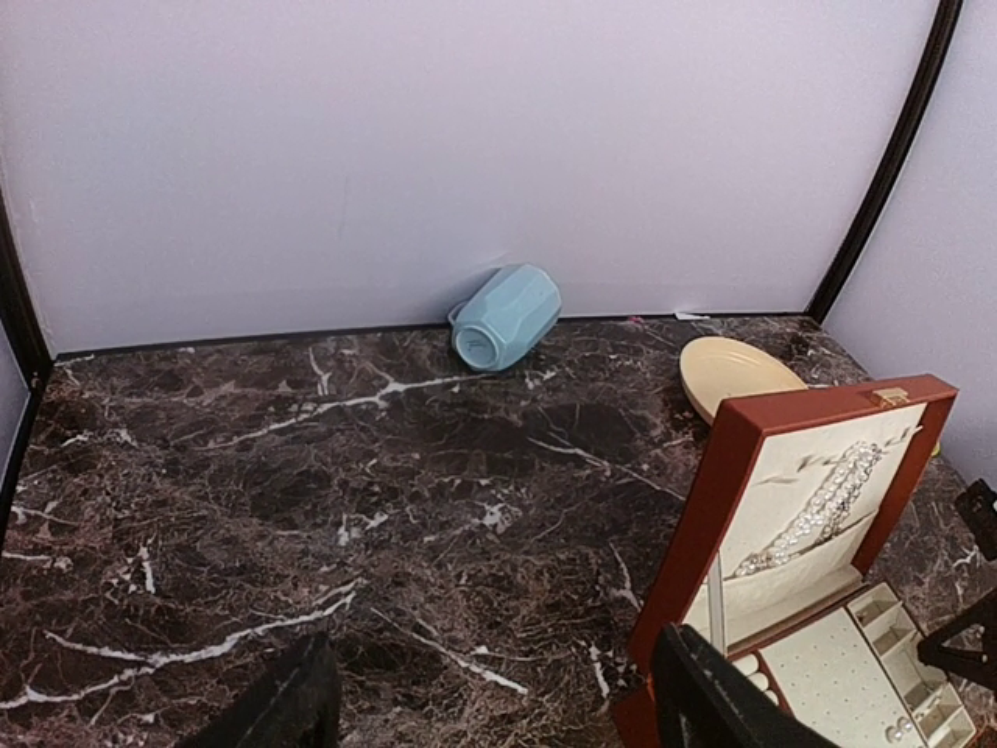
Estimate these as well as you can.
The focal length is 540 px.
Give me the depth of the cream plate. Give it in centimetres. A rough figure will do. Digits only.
62
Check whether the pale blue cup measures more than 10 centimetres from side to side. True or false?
False
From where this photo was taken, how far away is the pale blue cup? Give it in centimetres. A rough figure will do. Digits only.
50
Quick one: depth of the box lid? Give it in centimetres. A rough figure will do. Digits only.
26
